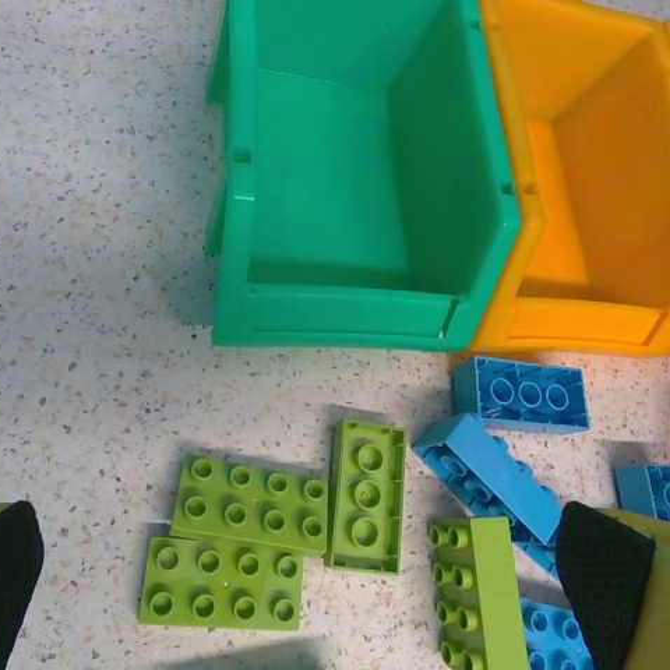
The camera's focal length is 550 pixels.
1. Hit the square green brick at column 200, row 582 sideways toward the farthest side edge of the frame. Which way is that, right or left?
right
2. To carry something from the square green brick at column 200, row 582 over to the blue brick at column 512, row 397, which direction in the camera image does the arm travel, right or left?
right
3. Scanning this photo from top to bottom, which do you reach first, the square green brick at column 200, row 582 or the blue brick at column 512, row 397?
the blue brick
4. If only the blue brick at column 512, row 397 can be moved, which way, left or right, should it go in the camera image to line up with the gripper?
left
